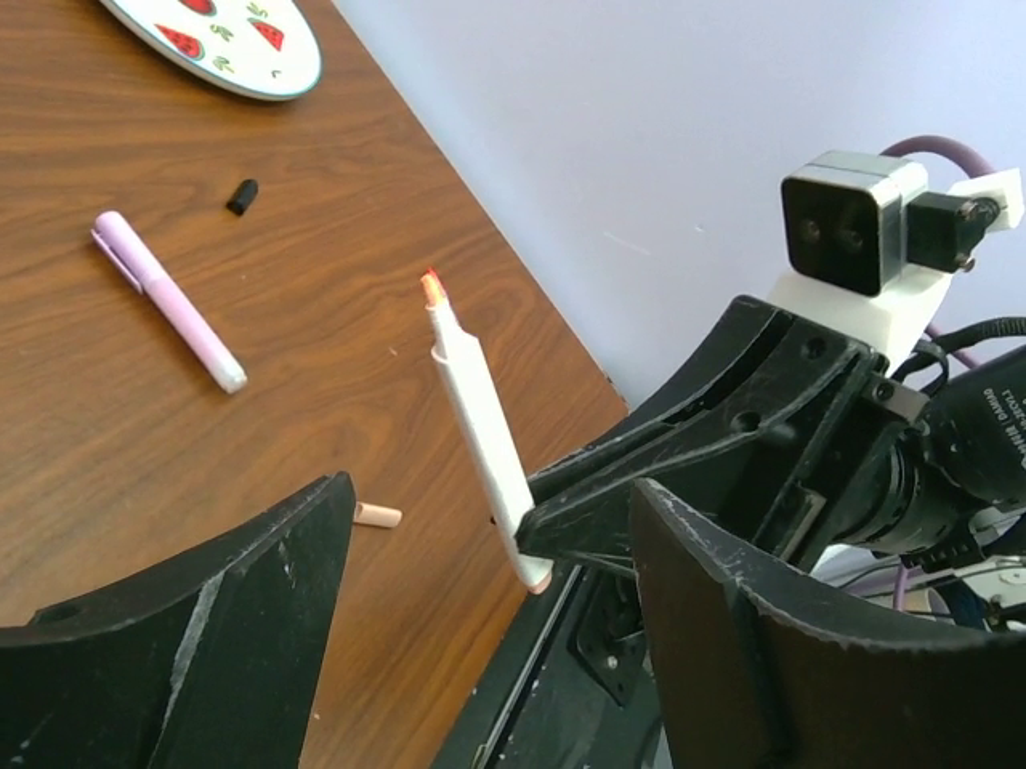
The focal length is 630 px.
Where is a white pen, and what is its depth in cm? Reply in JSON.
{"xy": [457, 353], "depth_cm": 15.7}
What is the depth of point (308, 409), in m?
0.402
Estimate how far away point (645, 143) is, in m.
0.683
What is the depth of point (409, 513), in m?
0.423
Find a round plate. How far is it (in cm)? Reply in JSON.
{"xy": [254, 48], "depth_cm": 52.5}
